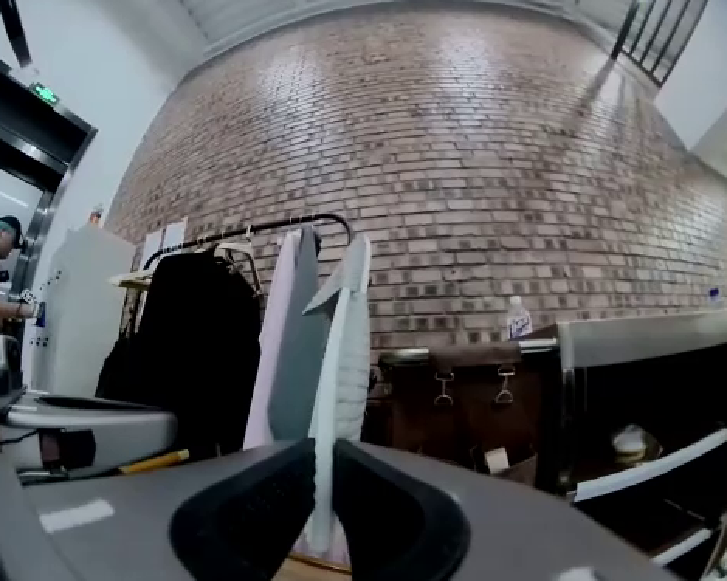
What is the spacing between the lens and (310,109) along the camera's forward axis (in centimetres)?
131.7

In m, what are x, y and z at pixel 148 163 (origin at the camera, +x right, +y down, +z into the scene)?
(-1.993, -1.317, 1.589)

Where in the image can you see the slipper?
[340, 361]

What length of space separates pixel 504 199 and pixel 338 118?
0.997 meters

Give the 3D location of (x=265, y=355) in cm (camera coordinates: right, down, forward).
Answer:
(-18.1, 12.0, 39.9)

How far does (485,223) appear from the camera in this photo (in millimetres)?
914

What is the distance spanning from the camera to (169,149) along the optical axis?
155.3cm

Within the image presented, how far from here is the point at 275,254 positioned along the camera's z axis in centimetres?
99.4

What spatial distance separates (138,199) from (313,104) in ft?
5.296

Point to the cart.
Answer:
(651,405)

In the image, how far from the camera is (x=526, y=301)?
80.1 cm

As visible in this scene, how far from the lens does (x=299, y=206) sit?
3.491ft

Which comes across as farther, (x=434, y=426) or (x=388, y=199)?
(x=388, y=199)

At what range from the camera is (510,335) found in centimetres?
58.6

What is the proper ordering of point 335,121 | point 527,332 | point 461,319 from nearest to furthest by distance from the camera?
point 527,332
point 461,319
point 335,121

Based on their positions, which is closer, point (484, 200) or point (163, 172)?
point (484, 200)

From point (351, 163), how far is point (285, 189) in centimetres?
34.7

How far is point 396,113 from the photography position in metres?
1.185
